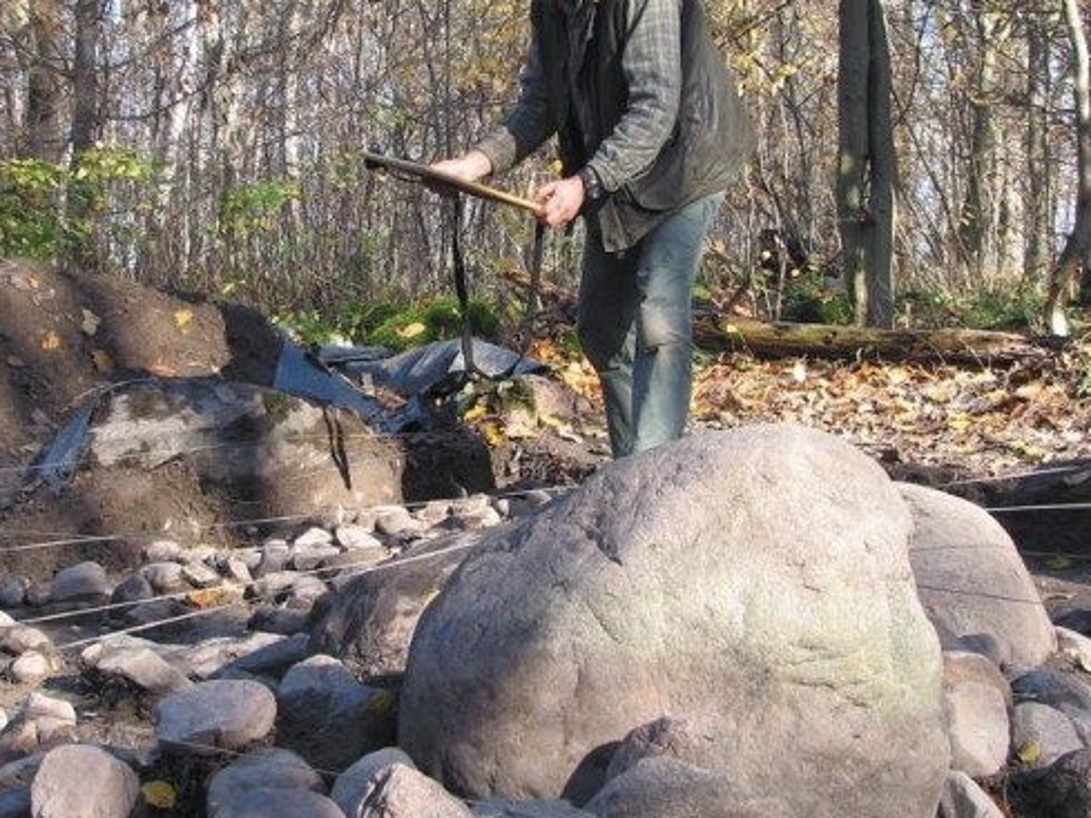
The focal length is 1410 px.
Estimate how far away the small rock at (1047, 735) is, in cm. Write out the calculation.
Endpoints: (1012, 743), (1084, 743)
True span ≈ 14.4 cm
Apparent span = 1084 - 1012 = 72 px
Depth = focal length × true span / apparent span = 1410 × 14.4 / 72 = 282.0 cm
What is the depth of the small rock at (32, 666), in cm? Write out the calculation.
Endpoints: (7, 669), (52, 669)
True span ≈ 11.4 cm
Apparent span = 52 - 7 = 45 px
Depth = focal length × true span / apparent span = 1410 × 11.4 / 45 = 357.2 cm
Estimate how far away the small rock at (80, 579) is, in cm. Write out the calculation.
Endpoints: (49, 586), (109, 578)
True span ≈ 20.5 cm
Apparent span = √((109 - 49)² + (586 - 578)²) = 61 px
Depth = focal length × true span / apparent span = 1410 × 20.5 / 61 = 473.9 cm
